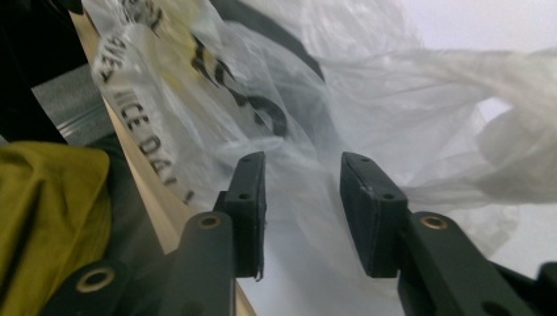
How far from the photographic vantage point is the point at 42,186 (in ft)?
0.826

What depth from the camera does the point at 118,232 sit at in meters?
0.267

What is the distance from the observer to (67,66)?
134.4 cm

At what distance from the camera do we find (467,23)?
241mm

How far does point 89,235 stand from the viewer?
0.250m

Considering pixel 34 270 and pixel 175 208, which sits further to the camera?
pixel 34 270

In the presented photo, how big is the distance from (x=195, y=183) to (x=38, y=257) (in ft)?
0.581

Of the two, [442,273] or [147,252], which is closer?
[442,273]

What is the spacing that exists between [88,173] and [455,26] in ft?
1.242

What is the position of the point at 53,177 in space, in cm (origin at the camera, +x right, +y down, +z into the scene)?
(-21.0, 1.8, 26.5)

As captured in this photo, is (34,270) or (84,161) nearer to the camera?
(34,270)

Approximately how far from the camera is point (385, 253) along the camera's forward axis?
0.239ft

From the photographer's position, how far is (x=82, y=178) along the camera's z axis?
0.949 ft

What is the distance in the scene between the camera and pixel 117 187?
0.988ft

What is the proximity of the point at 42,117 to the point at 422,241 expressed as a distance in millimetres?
526

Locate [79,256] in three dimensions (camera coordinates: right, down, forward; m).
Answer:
(-0.167, 0.083, 0.238)

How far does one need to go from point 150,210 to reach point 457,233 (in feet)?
0.604

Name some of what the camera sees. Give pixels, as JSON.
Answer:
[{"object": "bag", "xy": [394, 84]}]
